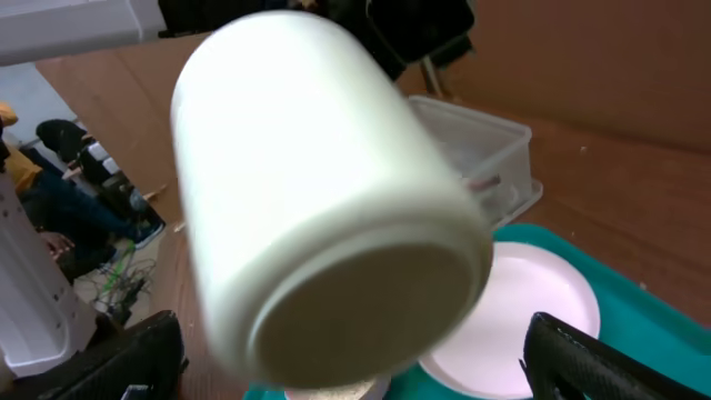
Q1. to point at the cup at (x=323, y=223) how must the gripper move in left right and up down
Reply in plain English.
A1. Go 0.004 m left and 0.043 m up.

